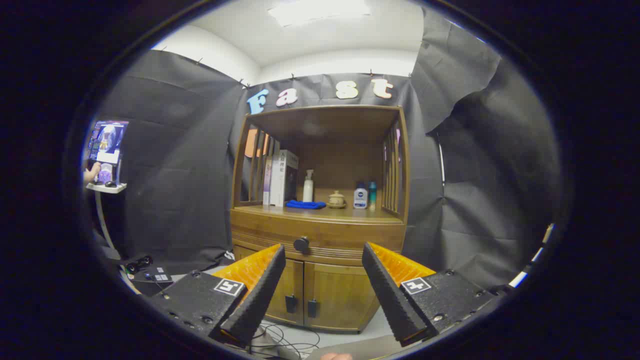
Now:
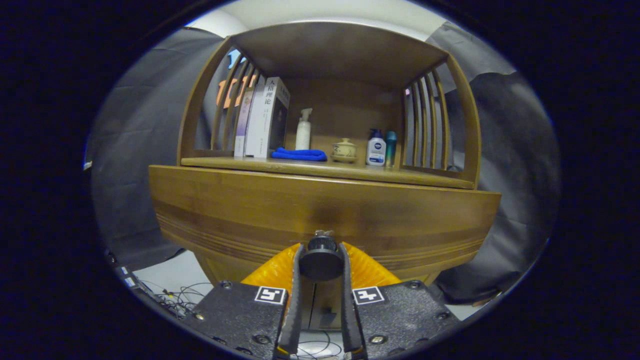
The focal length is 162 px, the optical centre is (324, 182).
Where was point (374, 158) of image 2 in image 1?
[358, 203]
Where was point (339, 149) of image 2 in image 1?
[331, 200]
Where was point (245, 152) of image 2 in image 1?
[269, 202]
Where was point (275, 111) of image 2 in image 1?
[287, 175]
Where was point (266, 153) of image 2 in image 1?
[283, 204]
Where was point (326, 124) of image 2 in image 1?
[325, 178]
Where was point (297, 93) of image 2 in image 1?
[303, 155]
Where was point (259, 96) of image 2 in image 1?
[275, 164]
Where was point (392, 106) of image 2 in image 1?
[373, 158]
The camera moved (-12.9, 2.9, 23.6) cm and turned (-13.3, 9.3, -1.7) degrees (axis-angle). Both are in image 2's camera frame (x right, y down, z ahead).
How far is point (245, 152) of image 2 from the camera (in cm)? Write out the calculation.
Match in image 1: (269, 202)
Lens distortion: too large to triangulate
Depth by eye ~ 39.3 cm
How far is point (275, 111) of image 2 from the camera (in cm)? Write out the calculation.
Match in image 1: (287, 175)
Lens distortion: too large to triangulate
Depth by eye ~ 39.2 cm
